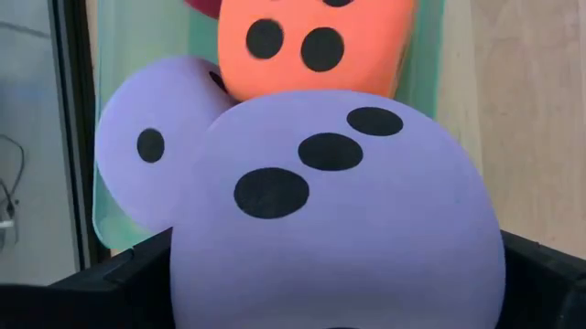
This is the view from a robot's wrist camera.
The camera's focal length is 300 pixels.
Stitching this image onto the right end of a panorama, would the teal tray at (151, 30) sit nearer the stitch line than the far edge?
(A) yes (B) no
A
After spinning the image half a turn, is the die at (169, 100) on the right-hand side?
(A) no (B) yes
B
